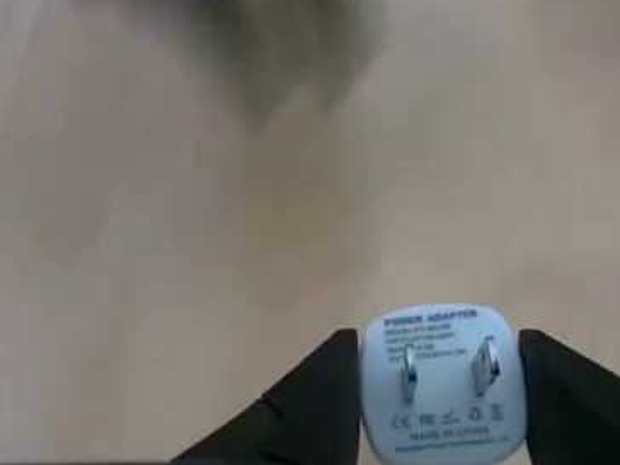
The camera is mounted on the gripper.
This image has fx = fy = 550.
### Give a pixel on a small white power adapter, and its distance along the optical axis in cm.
(443, 387), 8.9 cm

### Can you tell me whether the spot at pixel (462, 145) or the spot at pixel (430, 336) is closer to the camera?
spot at pixel (430, 336)

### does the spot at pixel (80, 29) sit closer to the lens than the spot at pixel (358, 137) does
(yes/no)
no

